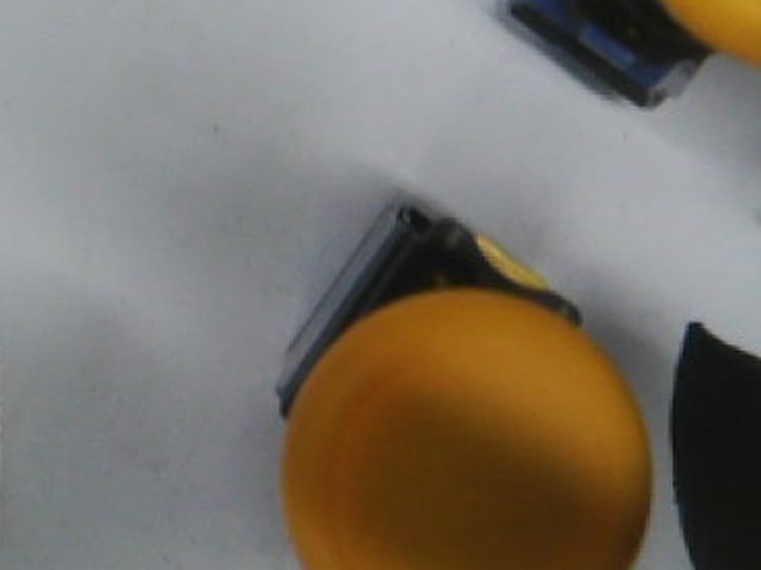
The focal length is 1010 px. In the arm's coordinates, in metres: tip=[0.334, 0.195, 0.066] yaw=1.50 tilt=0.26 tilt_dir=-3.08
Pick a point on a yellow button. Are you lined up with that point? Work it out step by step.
Yellow button: pixel (468, 445)
Where the gripper would land: (332, 477)
Gap right in the image: about 0.013 m
Gap up in the image: about 0.009 m
Image right, in the arm's axes = (cos(yaw), sin(yaw)) = (cos(1.50), sin(1.50)) = (0.071, 0.997)
Image up, in the arm's axes = (-sin(yaw), cos(yaw)) = (-0.997, 0.071)
Move = gap right * image right + gap up * image up = 0.013 * (0.071, 0.997) + 0.009 * (-0.997, 0.071) = (-0.008, 0.014) m
Goal = tip + move = (0.334, 0.195) + (-0.008, 0.014) = (0.326, 0.209) m
Distance to move = sqrt((-0.008)^2 + 0.014^2) = 0.016 m
Lined up (within 0.02 m)? 0.016 < 0.02, so yes
